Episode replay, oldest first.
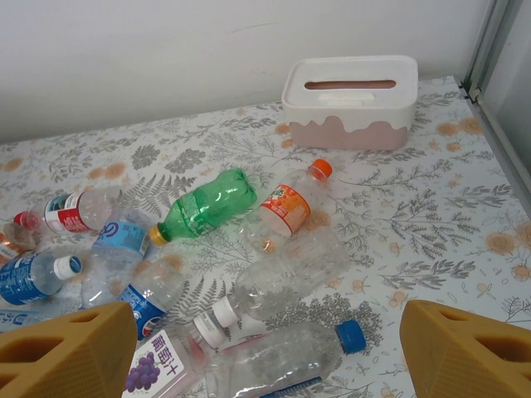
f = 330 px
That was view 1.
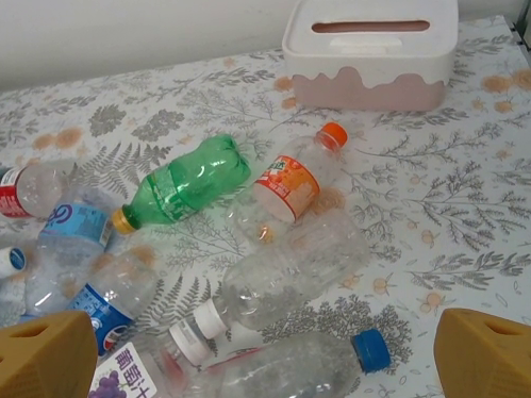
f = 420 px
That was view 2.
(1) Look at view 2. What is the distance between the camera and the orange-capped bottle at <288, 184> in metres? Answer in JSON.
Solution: {"value_m": 0.406}
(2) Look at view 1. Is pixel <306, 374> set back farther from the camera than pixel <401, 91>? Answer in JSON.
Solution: {"value": false}
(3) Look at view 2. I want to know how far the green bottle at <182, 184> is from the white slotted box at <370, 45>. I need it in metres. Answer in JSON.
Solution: {"value_m": 0.252}
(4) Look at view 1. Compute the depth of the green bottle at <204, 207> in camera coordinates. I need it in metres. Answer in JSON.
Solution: {"value_m": 0.439}
